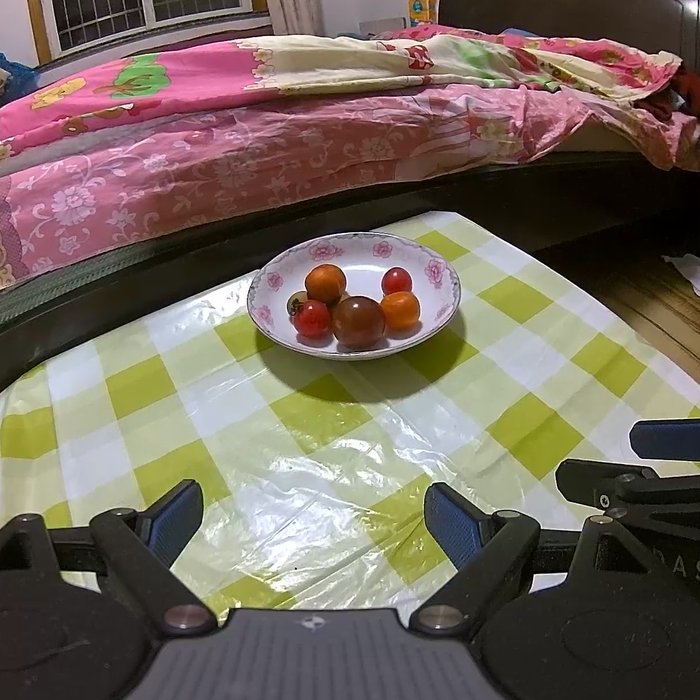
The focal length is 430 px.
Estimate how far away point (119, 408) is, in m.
0.331
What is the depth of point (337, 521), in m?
0.251
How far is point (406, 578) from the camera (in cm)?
21.9
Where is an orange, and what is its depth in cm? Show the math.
Position in the image: (400, 305)
Edges: (396, 292), (407, 328)
Size in the image = √((407 - 396)² + (328 - 292)²) = 38 px
Real size ≈ 3.1 cm
Distance from the camera = focal length · real size / size in the image = 430 · 3.1 / 38 = 35.1 cm
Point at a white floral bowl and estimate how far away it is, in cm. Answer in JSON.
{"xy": [365, 256], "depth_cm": 41.8}
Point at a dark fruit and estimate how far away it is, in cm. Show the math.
Position in the image: (358, 324)
Edges: (332, 323), (385, 323)
Size in the image = 385 - 332 = 53 px
Real size ≈ 4.1 cm
Distance from the camera = focal length · real size / size in the image = 430 · 4.1 / 53 = 33.3 cm
